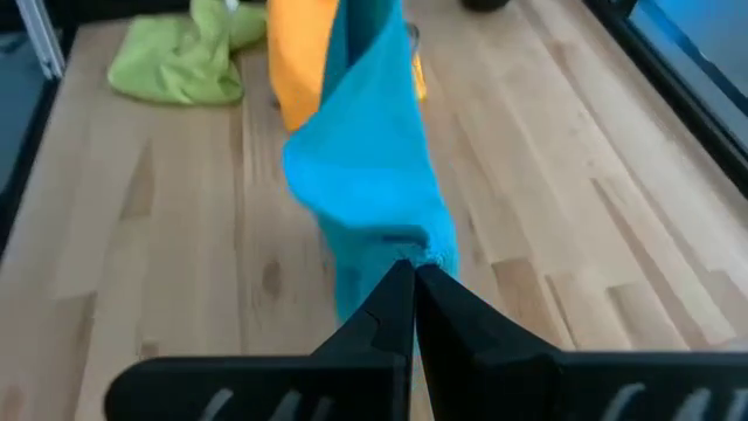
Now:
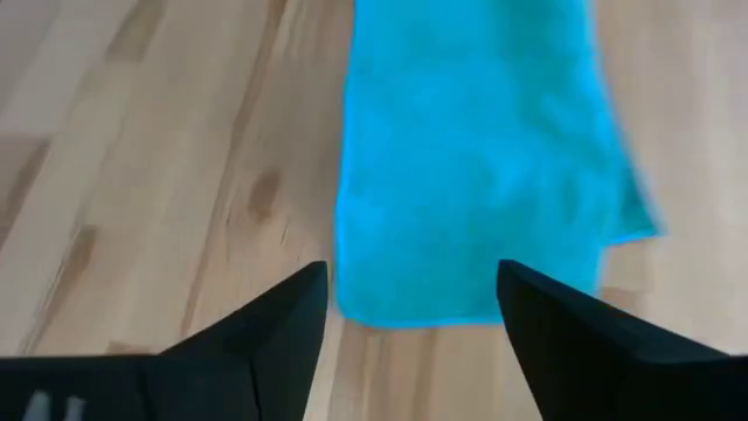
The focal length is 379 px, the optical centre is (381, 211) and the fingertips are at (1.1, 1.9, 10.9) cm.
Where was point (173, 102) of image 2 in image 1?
[183, 238]
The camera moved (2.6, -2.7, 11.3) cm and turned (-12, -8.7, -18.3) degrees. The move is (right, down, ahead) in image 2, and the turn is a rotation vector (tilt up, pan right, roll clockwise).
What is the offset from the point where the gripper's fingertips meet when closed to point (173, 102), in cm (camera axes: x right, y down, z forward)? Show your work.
Match in image 1: (183, 238)
Lens distortion: small
Without the rotation = (183, 238) rotated by (12, 8.7, 18.3) degrees = (261, 108)
Parallax in x = 261 - 173 = 88 px
Pixels from centre = 261 - 381 = -120 px
Depth = (focal length * move right - pixels from centre * move ahead) / parallax = (379 * 2.6 - (-120) * 11.3) / 88 = (985.4 - (-1356)) / 88 = 2341.4 / 88 = 26.6 cm
Right of the camera = (x - centre x) * depth / focal length = (173 - 381) * 26.6 / 379 = -14.6 cm
Down from the camera = (y - centre y) * depth / focal length = (102 - 211) * 26.6 / 379 = -7.7 cm
From the fingertips = (right, down, depth) - fingertips = (-14.6, -7.7, 26.6) - (1.1, 1.9, 10.9) = (-15.7, -9.6, 15.7) cm
If I closed now, would that point be between the fingertips? no
